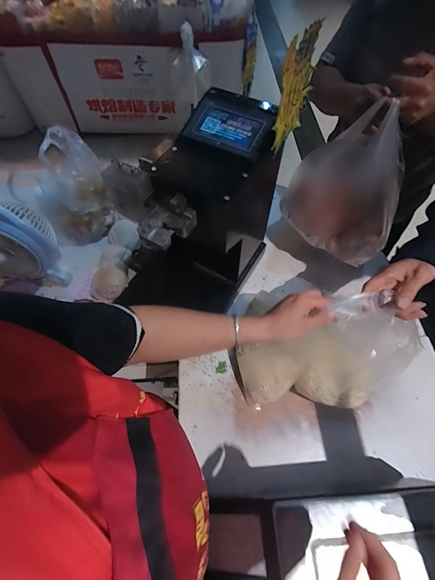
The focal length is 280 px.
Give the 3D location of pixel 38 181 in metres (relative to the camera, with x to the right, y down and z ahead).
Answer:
(-0.481, -0.292, 0.761)

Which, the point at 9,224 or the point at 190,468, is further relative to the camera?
the point at 9,224

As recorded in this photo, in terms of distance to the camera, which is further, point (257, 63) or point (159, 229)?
point (257, 63)

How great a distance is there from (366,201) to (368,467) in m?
0.544

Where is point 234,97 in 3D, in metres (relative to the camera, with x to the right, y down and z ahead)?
(0.030, -0.340, 0.499)

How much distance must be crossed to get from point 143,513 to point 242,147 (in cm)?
48.7

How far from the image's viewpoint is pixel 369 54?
64.0 cm

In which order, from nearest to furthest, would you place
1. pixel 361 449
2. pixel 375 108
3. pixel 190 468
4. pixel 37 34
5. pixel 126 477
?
pixel 126 477
pixel 190 468
pixel 375 108
pixel 361 449
pixel 37 34

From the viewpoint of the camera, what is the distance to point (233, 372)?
0.672 metres

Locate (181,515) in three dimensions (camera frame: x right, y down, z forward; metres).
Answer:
(-0.036, 0.227, 0.285)

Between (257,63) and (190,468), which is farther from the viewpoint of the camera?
(257,63)

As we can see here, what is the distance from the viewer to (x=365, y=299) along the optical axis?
0.430 m

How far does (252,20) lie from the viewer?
5.302 ft

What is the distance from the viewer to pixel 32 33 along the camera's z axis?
169.8 cm

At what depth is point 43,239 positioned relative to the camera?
0.686m

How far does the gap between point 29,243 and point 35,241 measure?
1.4cm

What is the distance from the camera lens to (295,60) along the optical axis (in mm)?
370

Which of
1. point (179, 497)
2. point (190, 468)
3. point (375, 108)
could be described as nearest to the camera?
point (179, 497)

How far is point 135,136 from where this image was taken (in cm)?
239.6

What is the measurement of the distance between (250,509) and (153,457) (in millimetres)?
294

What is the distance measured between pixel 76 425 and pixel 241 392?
0.490 meters

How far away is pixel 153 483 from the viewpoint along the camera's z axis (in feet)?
0.848

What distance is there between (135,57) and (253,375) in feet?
6.694
